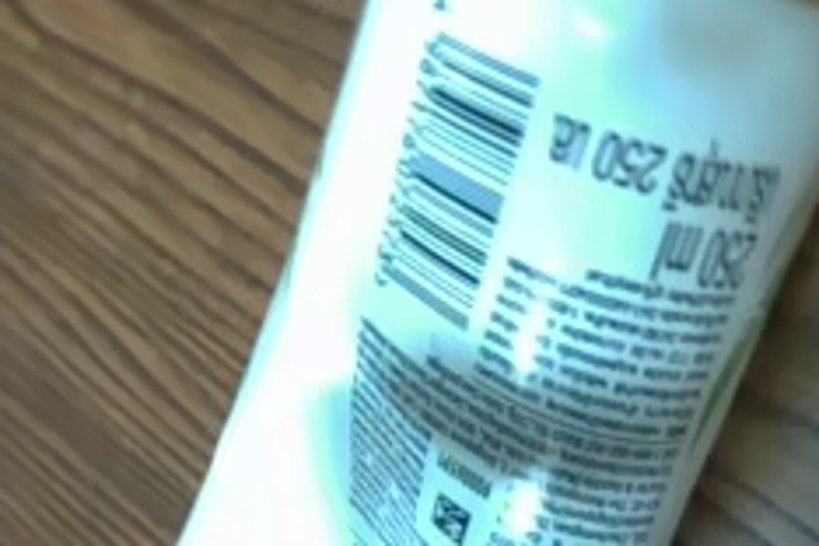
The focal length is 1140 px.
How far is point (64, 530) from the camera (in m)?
0.207
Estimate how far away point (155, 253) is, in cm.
18.7
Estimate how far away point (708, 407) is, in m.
0.109
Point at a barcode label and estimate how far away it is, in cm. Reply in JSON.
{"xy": [474, 92], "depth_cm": 10.0}
